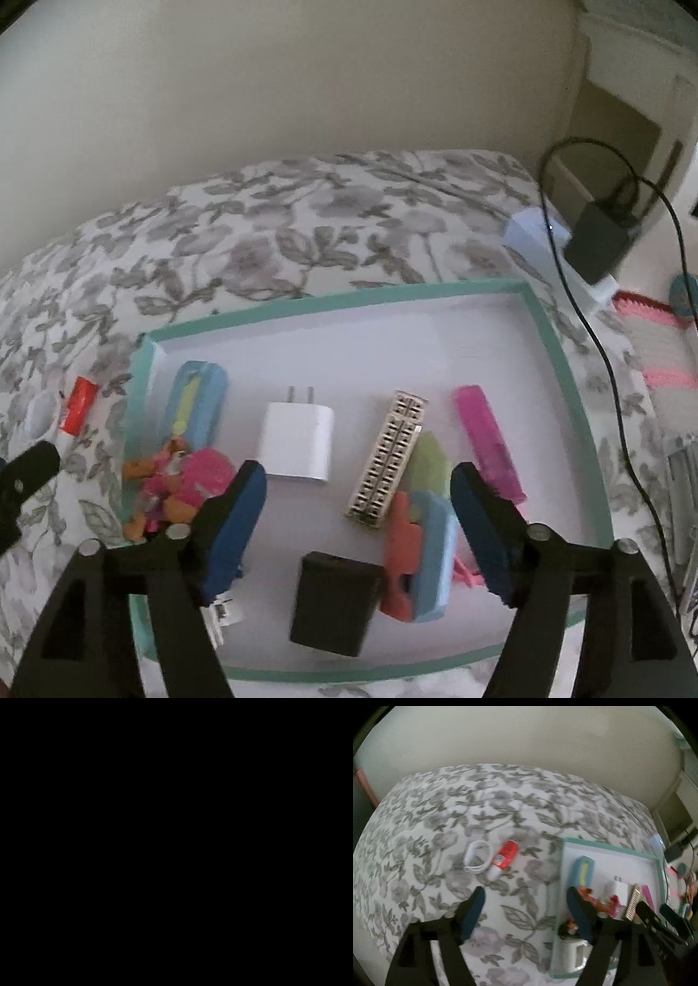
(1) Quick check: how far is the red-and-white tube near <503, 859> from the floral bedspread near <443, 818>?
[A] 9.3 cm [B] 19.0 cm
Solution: B
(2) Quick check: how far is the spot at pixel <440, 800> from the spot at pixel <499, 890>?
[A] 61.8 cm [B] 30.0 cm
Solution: B
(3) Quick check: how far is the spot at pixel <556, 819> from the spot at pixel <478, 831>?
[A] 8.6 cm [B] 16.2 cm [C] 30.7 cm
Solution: B
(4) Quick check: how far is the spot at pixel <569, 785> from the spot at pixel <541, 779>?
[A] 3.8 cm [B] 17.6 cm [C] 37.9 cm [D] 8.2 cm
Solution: D
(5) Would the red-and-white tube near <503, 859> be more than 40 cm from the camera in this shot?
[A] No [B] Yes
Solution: A
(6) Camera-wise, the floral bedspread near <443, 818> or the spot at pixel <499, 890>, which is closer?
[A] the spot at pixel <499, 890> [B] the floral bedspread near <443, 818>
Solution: A
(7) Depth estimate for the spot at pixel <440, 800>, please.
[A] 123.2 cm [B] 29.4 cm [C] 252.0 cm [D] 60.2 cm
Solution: B
